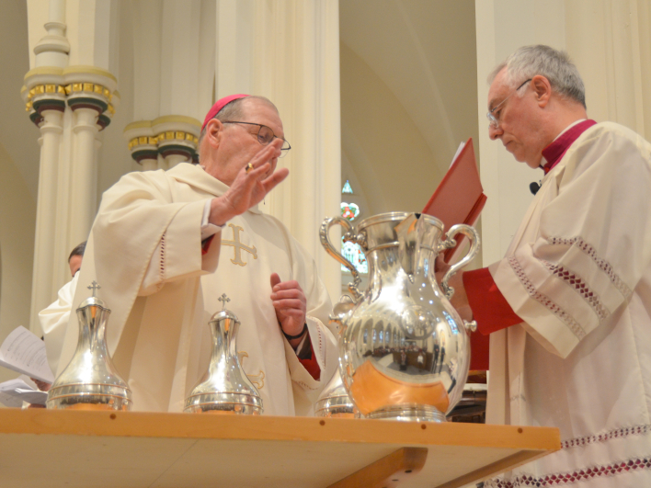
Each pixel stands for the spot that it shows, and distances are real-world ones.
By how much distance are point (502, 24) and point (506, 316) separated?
2845mm

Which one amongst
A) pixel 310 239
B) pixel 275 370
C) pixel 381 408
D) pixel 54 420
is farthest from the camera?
pixel 310 239

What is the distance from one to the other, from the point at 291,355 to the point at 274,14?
4.03m

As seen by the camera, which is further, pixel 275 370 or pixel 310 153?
pixel 310 153

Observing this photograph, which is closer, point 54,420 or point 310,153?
point 54,420

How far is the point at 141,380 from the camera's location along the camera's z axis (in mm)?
2956

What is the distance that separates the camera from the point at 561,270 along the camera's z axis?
257 centimetres

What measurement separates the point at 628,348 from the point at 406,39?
10.7 metres

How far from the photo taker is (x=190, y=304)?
3007 mm

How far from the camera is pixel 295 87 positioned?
21.6 ft

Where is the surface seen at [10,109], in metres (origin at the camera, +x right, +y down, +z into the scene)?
(-5.43, -2.31, 16.00)

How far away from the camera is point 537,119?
3076mm

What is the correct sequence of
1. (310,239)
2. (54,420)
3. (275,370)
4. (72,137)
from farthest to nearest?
(72,137), (310,239), (275,370), (54,420)

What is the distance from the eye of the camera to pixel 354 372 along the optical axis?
6.61ft

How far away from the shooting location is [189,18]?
37.1 ft

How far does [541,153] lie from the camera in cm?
310

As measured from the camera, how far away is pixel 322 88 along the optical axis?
262 inches

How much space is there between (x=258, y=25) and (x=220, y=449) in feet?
17.0

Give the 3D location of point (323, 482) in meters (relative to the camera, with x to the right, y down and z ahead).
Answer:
(-0.01, 0.58, 2.23)

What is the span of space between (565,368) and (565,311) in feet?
0.70

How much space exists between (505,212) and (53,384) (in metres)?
3.14

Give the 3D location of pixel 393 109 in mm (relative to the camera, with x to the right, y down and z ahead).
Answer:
(1033, -2049, 13972)

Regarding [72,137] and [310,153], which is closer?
[310,153]
